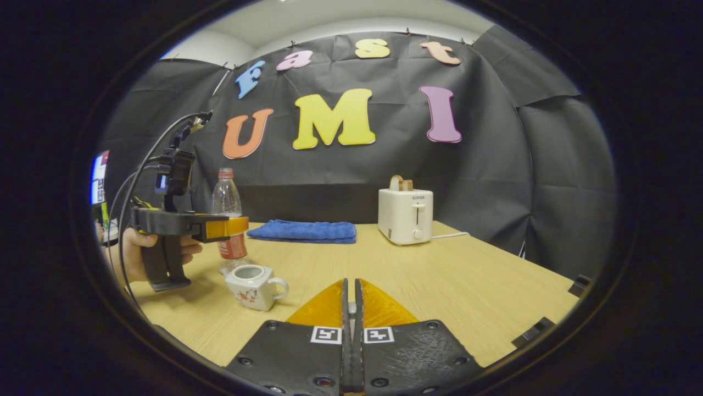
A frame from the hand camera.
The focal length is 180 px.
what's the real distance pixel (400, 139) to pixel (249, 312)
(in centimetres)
Taking depth into account, pixel (400, 139) and pixel (249, 312) are 72.8 centimetres apart.
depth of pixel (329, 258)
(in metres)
The distance between the lens and pixel (329, 258) is 0.393 metres.
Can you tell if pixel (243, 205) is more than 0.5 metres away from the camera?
Yes.
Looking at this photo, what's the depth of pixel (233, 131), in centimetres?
Pixel (233, 131) lies at roughly 75.1 centimetres from the camera.
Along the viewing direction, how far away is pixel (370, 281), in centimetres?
Along the camera's viewing axis, pixel (370, 281) is 28.5 centimetres out.
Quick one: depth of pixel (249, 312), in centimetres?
The estimated depth of pixel (249, 312) from the camera is 16.6 centimetres.
